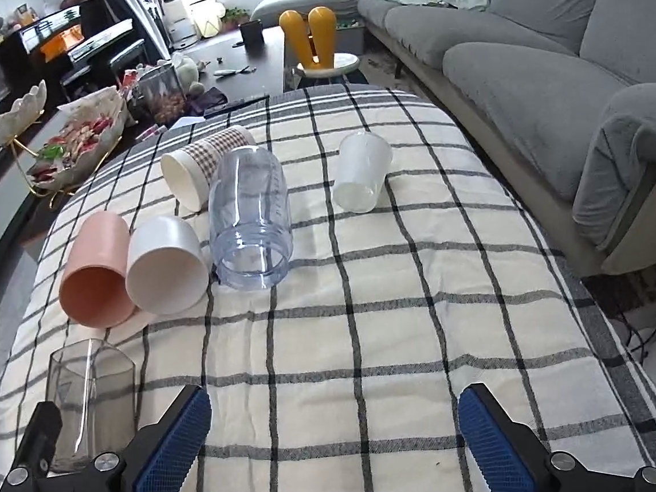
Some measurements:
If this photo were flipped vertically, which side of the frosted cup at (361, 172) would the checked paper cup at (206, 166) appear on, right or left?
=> Left
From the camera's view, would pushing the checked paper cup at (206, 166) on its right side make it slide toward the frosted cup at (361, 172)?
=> No
